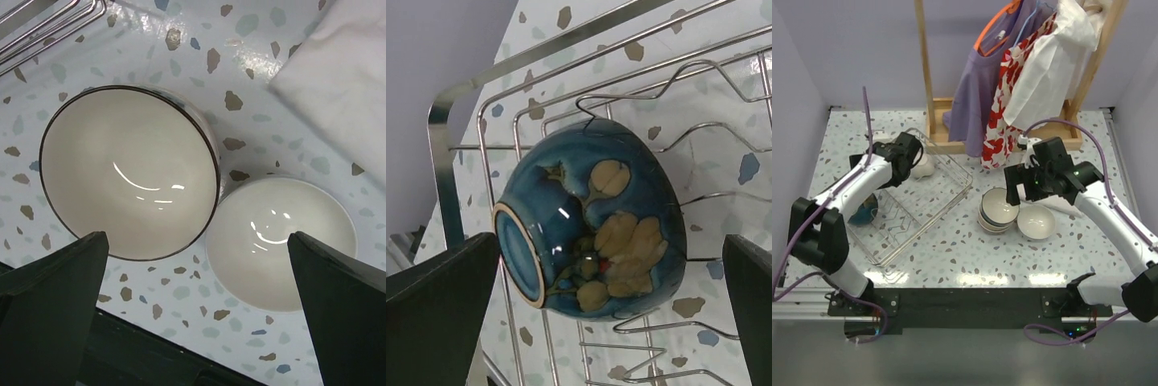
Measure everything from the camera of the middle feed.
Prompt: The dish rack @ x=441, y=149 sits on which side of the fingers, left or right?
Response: To reach the dish rack @ x=441, y=149, the hand has to go left.

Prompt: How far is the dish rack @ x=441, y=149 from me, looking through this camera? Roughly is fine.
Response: The dish rack @ x=441, y=149 has a depth from the camera of 0.24 metres.

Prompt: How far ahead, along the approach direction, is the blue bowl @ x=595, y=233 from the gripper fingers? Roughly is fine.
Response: The forward distance from the fingertips along the gripper's axis to the blue bowl @ x=595, y=233 is 0.02 metres.

